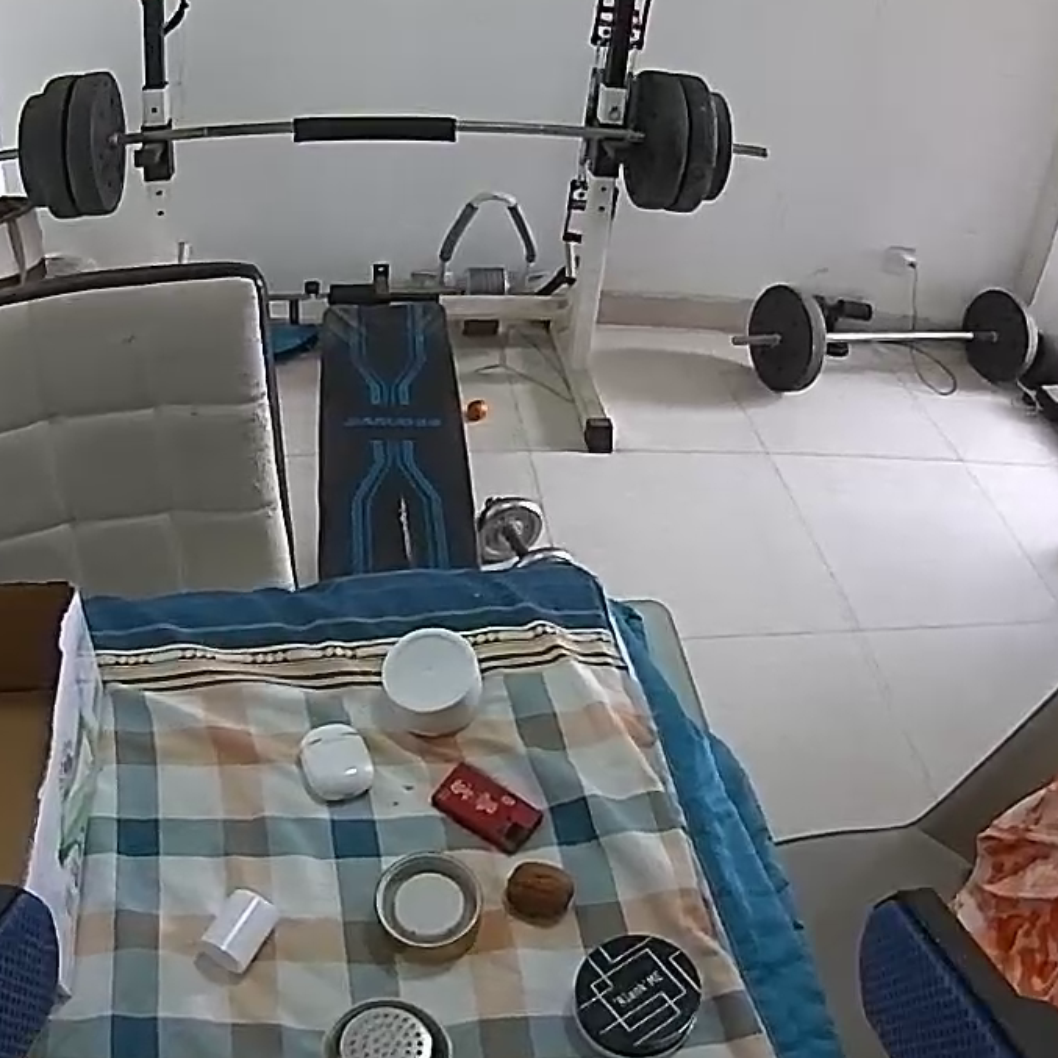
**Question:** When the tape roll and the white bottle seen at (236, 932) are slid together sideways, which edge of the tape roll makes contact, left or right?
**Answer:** Left

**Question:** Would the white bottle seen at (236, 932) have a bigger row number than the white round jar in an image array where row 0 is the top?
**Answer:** Yes

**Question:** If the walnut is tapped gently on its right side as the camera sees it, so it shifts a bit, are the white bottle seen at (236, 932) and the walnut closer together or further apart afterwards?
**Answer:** Closer together

